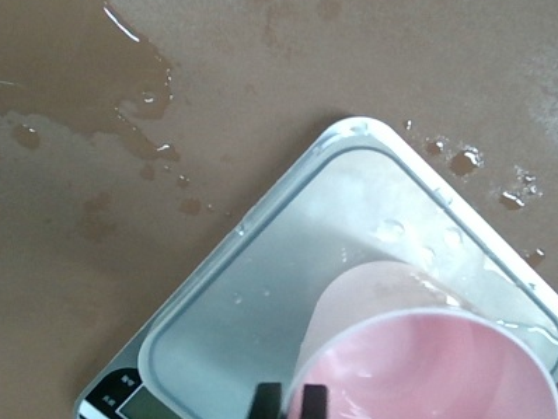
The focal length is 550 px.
### How far into the scene is the point at x=480, y=152, counting from the camera? I need it in centimeters. Format: JSON
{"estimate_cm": 24.1}

### Next, the distance between the point at x=508, y=252 and the point at x=53, y=355. I need it in centimeters. Format: JSON
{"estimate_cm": 22.2}

### Please tell me the depth of the point at x=53, y=355 as seen from the camera. I need it in centimeters. Format: JSON
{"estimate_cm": 27.6}

### Does the point at x=281, y=398 fall at a range of less than 6.2 centimeters from the camera? Format: JSON
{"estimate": false}

### depth from camera for the point at x=533, y=23
I need it in centimeters. Format: JSON
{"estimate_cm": 22.9}

### Tell me how far into the scene the point at x=508, y=252 sits, measured from the camera. I need it in centimeters. Format: JSON
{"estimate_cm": 22.3}

